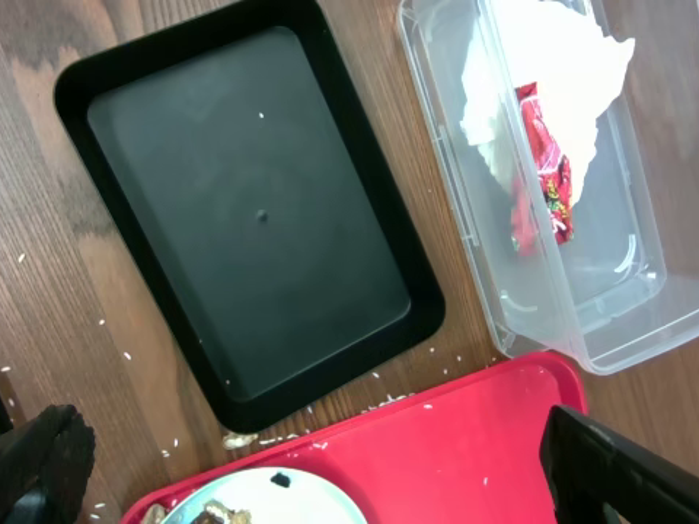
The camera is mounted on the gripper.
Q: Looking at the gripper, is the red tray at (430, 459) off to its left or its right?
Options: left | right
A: right
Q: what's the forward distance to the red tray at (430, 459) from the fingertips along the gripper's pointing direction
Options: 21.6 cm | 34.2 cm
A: 21.6 cm
